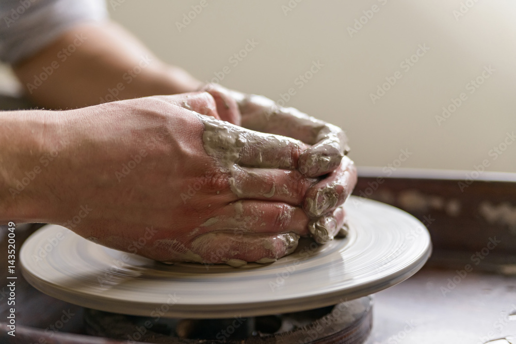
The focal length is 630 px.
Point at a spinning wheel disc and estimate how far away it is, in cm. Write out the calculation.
Pixel: (227, 286)
Endpoints: (32, 283), (429, 255)
Span in pixels = √((429 − 32)² + (283 − 255)²) = 398 px
Real span ≈ 26.0 cm
Distance from the camera = focal length × real span ÷ span in pixels = 630 × 26.0 ÷ 398 = 41.2 cm
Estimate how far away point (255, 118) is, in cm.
55.9
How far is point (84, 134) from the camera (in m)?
0.392
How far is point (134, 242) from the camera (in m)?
0.413
